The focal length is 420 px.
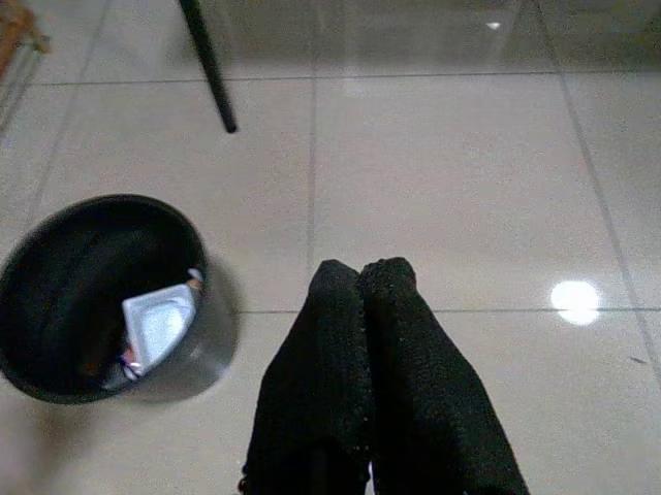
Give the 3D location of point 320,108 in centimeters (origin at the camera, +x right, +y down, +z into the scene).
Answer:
(-2.3, -29.9, 92.3)

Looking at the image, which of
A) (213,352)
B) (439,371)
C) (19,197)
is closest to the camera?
(439,371)

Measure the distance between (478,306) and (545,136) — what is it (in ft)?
1.414

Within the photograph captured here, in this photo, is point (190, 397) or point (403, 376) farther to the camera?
point (190, 397)

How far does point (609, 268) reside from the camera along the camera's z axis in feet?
2.503

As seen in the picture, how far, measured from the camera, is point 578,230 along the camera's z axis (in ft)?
2.618

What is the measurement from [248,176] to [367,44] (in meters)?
0.457

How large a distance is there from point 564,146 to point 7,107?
48.07 inches

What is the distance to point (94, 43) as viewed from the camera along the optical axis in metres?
1.012

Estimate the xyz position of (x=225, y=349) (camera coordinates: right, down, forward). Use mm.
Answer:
(-167, 166, 659)

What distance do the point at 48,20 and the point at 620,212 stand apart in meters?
1.390

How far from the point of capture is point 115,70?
972 millimetres

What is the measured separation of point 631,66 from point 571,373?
0.754 meters

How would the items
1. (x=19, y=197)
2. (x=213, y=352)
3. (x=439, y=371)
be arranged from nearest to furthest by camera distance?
(x=439, y=371)
(x=213, y=352)
(x=19, y=197)

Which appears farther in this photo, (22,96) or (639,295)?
(22,96)

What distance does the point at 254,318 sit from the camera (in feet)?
2.397

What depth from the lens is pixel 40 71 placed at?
0.975m

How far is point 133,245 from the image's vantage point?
0.610 m

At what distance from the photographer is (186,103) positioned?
0.927 m

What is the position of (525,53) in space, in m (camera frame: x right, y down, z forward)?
(0.467, -0.460, 1.003)

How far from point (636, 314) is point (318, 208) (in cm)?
59.3

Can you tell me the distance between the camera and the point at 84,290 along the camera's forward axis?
601 mm

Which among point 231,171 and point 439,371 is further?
point 231,171
